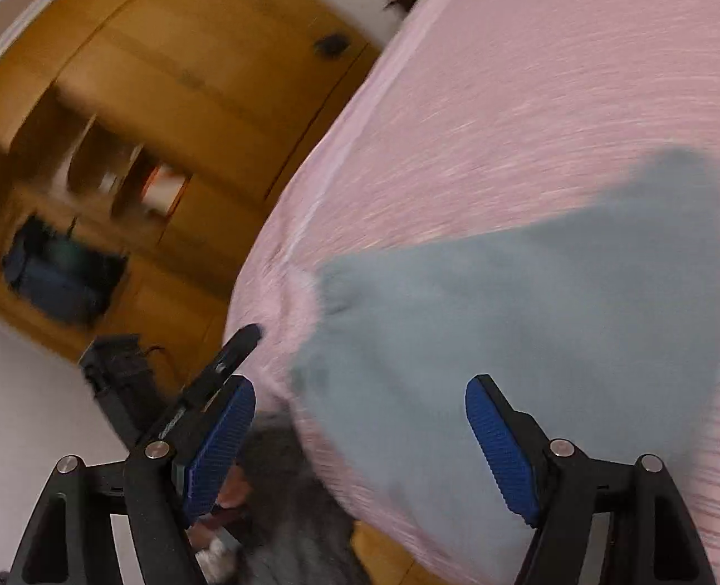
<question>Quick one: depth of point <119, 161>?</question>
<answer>approximately 171.7 centimetres</answer>
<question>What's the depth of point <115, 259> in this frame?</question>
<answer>approximately 180.8 centimetres</answer>
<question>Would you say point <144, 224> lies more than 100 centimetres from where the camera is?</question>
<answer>yes</answer>
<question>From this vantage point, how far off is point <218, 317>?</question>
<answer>approximately 220.6 centimetres</answer>
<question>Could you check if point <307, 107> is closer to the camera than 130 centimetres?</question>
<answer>no</answer>
